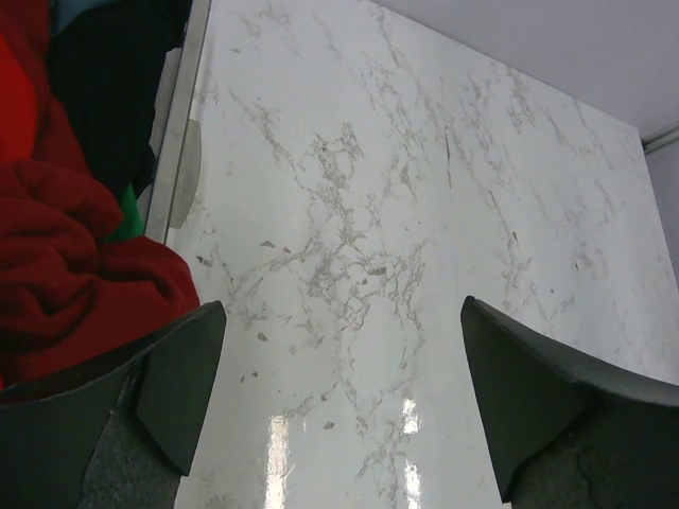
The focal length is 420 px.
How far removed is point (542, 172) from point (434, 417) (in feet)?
1.411

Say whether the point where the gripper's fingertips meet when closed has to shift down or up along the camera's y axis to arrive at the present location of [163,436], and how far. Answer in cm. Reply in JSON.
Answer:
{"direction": "down", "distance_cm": 2.5}

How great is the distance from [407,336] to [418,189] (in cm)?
18.7

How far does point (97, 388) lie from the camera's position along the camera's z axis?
0.074m

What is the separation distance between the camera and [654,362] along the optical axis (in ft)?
2.117

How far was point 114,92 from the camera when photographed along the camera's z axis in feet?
1.029

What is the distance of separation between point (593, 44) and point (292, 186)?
563mm

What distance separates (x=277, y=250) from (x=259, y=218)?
0.037 meters

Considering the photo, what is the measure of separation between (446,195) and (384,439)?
30.6 cm

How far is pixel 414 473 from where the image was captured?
0.413 m

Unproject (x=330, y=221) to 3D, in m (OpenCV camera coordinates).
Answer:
(-0.016, -0.038, 0.453)

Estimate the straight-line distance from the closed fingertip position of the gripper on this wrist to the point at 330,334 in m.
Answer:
0.273

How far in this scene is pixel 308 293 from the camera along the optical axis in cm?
41.8

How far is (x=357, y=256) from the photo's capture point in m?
0.456

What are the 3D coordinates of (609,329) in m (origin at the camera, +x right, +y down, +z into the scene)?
(0.395, 0.109, 0.617)

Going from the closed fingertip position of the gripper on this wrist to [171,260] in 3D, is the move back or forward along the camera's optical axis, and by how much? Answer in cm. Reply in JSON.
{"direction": "forward", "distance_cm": 11.8}

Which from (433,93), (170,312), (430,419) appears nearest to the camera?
(170,312)

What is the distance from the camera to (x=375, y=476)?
394mm

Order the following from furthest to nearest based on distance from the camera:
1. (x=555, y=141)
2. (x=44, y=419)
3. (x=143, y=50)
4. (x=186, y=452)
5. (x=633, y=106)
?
(x=633, y=106)
(x=555, y=141)
(x=143, y=50)
(x=186, y=452)
(x=44, y=419)

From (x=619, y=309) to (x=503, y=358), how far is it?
2.167 feet

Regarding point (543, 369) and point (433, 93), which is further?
point (433, 93)

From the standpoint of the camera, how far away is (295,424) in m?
0.375

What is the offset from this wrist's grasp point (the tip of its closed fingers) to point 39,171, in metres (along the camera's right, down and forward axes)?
(-0.169, -0.066, 0.081)

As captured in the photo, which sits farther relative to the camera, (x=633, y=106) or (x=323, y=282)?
(x=633, y=106)

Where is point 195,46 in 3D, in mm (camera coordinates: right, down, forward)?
(-125, -176, 344)

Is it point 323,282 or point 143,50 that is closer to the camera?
point 143,50

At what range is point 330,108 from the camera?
1.630ft
